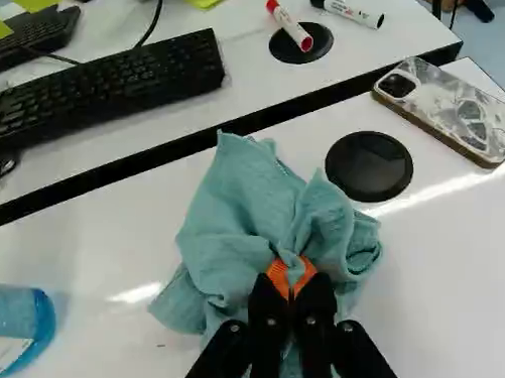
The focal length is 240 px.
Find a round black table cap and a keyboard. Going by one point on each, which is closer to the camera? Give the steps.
Round black table cap: pixel (368, 165), depth ≈ 25.2 cm
Keyboard: pixel (90, 88), depth ≈ 30.0 cm
Comparison: 25.2 < 30.0
Closer: round black table cap
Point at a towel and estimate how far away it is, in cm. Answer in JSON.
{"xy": [235, 205], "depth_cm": 16.5}
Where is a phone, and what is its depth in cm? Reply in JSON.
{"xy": [454, 109], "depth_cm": 26.0}
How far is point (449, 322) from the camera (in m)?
0.191
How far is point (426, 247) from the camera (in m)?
0.216
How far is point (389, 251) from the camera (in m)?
0.218
